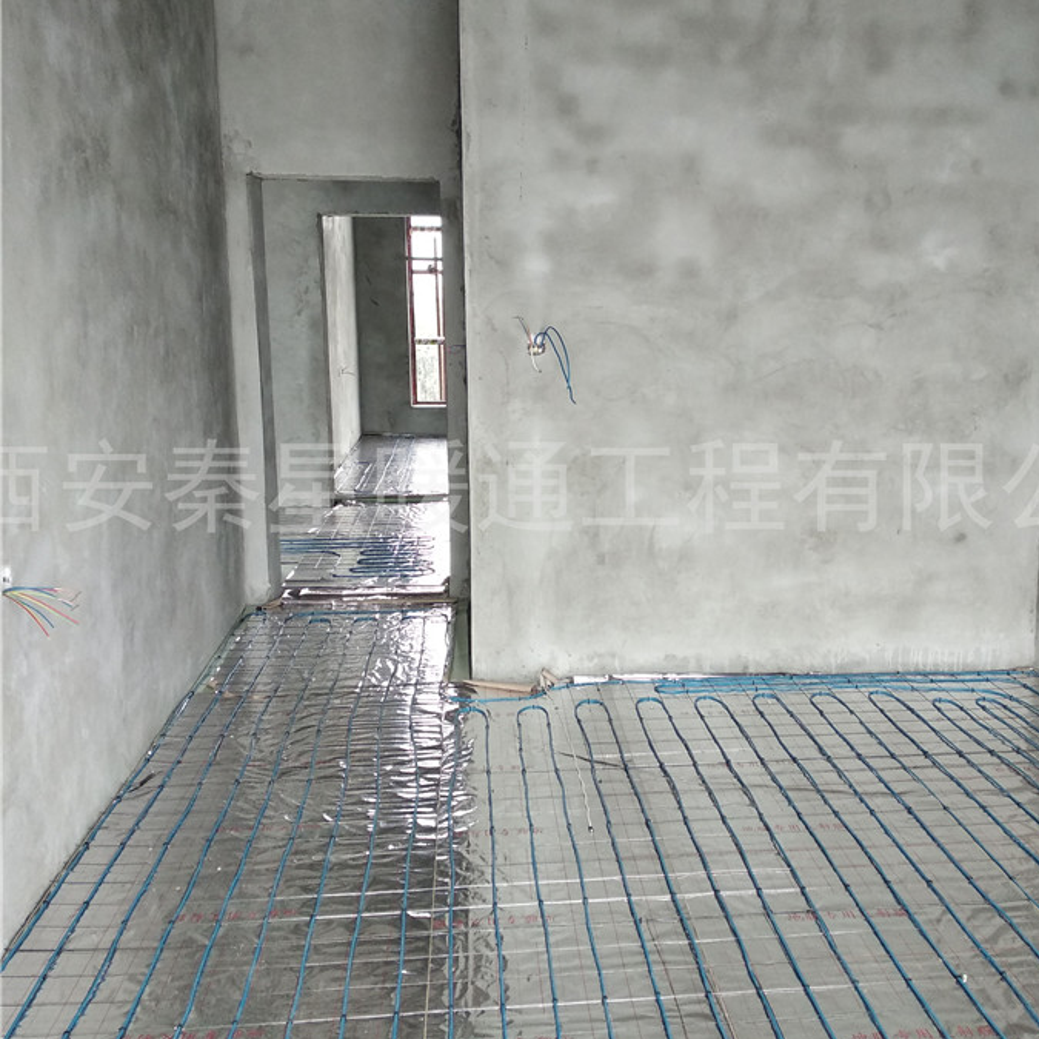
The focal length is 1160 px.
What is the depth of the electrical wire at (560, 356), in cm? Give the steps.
Opposite edges: (545, 326), (571, 403)
Physical span ≈ 30.2 cm
Apparent span = √((571 - 545)² + (403 - 326)²) = 81 px
Distance = focal length · physical span / apparent span = 1160 · 30.2 / 81 = 432.5 cm
